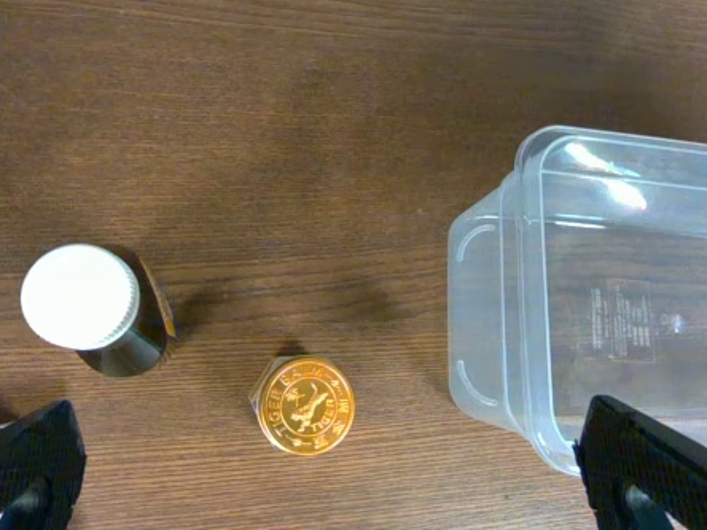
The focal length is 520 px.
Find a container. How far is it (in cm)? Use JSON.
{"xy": [653, 323], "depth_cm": 31.1}
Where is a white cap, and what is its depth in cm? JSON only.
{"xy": [85, 303], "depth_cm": 14.7}
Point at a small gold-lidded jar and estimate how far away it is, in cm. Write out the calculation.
Pixel: (301, 403)
Edge pixels: (282, 449), (325, 362)
Size in the image = sqrt((325 - 282)**2 + (449 - 362)**2) = 97 px
True size ~ 3.8 cm
Distance from the camera = focal length * true size / size in the image = 520 * 3.8 / 97 = 20.4 cm
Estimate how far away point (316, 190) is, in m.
0.287
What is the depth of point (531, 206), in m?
0.204
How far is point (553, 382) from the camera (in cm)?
29.1
